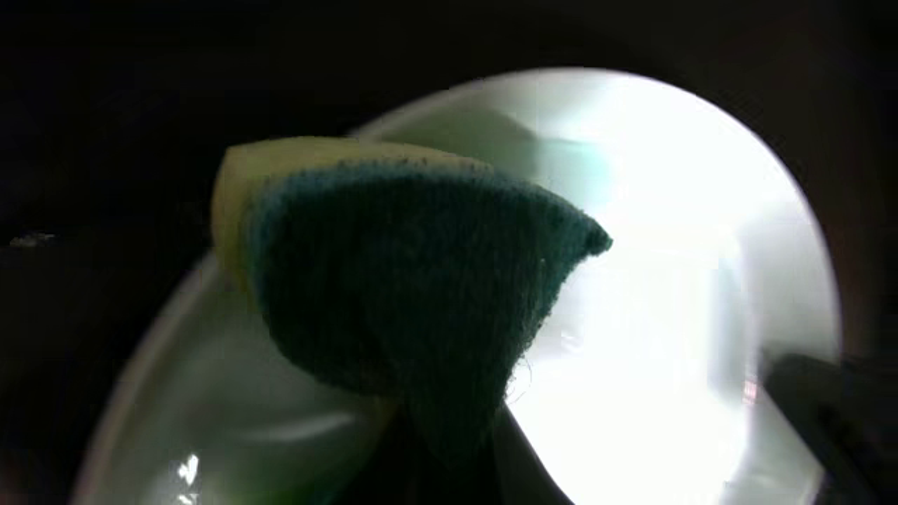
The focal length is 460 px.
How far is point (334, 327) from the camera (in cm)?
8.0
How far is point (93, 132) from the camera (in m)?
0.076
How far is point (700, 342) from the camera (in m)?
0.133
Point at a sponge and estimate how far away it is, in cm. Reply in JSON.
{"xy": [400, 254], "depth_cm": 7.4}
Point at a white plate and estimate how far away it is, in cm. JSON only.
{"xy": [655, 428], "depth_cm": 13.2}
